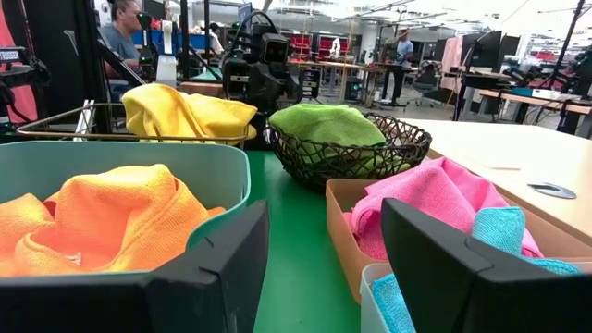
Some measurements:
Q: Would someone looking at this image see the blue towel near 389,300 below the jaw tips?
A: Yes
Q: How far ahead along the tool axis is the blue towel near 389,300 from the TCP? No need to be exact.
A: ~0.09 metres
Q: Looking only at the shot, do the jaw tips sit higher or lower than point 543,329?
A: Higher
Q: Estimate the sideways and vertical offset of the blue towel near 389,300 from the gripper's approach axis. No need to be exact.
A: Right by 0.06 metres and down by 0.12 metres
